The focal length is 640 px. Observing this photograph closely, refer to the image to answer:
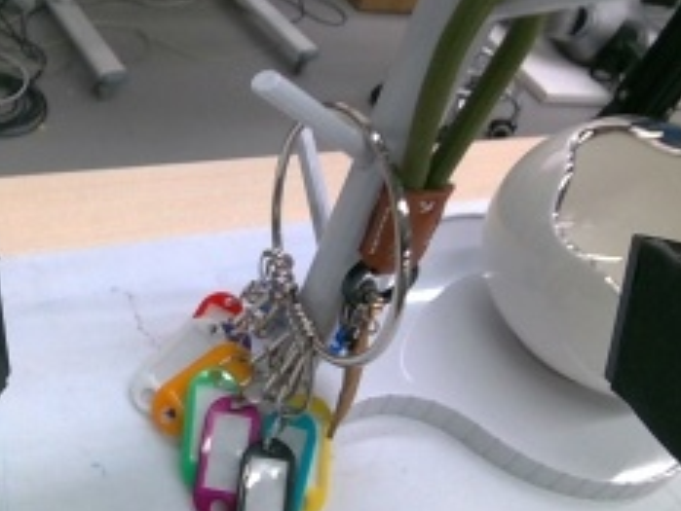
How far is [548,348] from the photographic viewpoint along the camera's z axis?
303mm

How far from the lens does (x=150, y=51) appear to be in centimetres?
164.5

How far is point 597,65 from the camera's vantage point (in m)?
2.325

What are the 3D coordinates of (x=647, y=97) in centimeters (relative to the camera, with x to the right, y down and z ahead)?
(61.4, -32.3, 137.8)

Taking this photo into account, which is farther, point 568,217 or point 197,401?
point 568,217

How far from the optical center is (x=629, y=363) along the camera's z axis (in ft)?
0.333

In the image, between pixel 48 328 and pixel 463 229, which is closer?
pixel 48 328

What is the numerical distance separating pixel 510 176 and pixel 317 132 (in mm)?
166

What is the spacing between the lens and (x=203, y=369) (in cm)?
26.1

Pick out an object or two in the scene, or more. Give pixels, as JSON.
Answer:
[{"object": "metal key ring", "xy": [340, 237]}]

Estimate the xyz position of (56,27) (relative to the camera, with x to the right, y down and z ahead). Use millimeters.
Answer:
(-759, -613, 1583)

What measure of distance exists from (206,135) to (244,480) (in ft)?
4.295

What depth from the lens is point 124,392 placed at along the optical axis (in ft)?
0.862

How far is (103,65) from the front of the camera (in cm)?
141.3

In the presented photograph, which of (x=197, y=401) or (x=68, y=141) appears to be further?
(x=68, y=141)

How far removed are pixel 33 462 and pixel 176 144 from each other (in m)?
1.258

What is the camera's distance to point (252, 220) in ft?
1.246

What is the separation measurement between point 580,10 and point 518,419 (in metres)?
2.180
